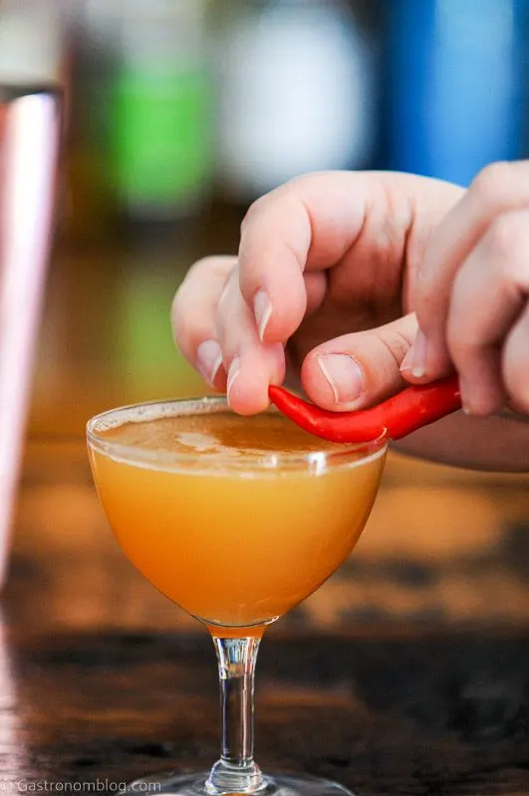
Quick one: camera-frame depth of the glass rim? 513 millimetres
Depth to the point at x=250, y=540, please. 517 millimetres
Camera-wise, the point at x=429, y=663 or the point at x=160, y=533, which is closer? the point at x=160, y=533
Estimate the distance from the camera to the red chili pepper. 528 millimetres
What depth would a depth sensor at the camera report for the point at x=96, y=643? 616 millimetres
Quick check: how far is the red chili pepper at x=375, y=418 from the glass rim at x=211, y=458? 50 millimetres
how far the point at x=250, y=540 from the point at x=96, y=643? 120 millimetres
